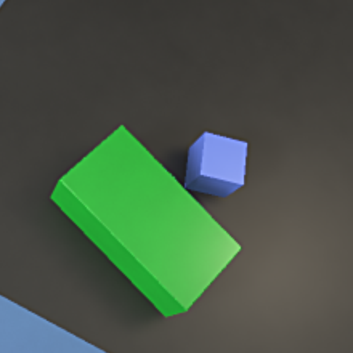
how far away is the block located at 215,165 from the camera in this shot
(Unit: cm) 38.5 cm
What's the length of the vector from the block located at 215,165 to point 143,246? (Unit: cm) 7.9 cm
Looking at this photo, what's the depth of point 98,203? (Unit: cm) 34.0 cm
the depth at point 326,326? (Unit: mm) 410 mm
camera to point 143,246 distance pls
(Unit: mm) 341 mm
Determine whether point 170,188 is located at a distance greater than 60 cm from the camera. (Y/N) N
